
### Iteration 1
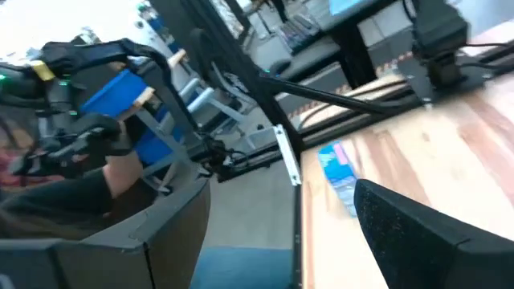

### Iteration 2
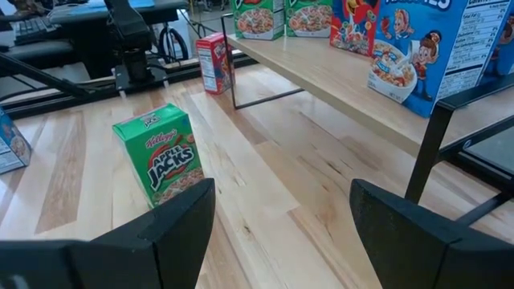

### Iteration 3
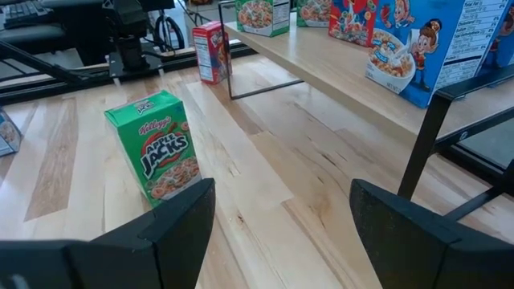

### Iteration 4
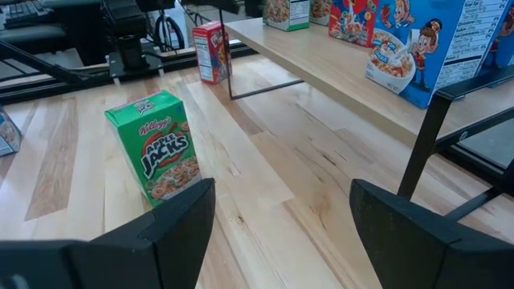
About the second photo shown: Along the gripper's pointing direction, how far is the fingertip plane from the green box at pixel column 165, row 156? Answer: Approximately 171 mm.
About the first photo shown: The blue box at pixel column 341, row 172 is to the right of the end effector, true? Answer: Yes
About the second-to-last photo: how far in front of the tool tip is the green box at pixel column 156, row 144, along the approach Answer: I'd say 169 mm.
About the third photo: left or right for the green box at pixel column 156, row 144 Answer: Left for the green box at pixel column 156, row 144.
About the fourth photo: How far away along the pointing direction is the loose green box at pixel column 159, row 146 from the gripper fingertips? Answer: That'd be 172 mm.
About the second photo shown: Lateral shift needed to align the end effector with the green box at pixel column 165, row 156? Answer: 118 mm left.
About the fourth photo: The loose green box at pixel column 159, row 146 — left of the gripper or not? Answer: Yes
